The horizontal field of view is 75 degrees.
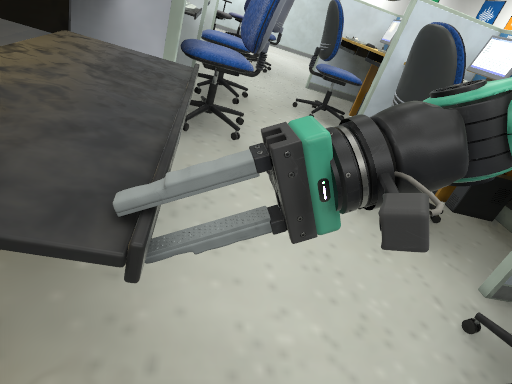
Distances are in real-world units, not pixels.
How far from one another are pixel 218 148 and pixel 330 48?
1.670m

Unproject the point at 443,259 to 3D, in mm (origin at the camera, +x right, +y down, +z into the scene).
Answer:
(942, 339, 1669)

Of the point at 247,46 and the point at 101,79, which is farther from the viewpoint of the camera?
the point at 247,46

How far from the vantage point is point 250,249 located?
128.0 cm

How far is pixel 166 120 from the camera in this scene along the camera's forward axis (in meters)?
0.402

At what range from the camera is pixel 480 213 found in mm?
2284

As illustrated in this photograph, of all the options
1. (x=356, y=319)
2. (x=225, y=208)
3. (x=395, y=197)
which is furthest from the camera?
(x=225, y=208)

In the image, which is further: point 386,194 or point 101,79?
point 101,79

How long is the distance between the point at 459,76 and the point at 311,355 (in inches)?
51.18

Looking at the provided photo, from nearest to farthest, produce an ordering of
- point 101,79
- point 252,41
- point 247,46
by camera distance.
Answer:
point 101,79, point 252,41, point 247,46

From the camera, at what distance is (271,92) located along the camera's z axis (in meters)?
3.757

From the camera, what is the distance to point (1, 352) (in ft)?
2.379

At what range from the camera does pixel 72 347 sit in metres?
0.778

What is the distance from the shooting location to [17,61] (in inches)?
16.55

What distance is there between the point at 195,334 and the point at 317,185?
2.655 ft

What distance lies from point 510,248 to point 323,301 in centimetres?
159.1

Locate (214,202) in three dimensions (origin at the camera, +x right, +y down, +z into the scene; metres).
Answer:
(-0.185, 0.047, 1.484)

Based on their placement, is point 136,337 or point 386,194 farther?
point 136,337

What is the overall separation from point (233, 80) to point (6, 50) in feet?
11.222

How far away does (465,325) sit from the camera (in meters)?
1.242

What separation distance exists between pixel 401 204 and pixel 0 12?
787 millimetres

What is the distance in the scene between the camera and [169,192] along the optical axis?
0.723 feet

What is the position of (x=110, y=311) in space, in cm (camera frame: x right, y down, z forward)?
(-38.8, 31.8, 88.5)
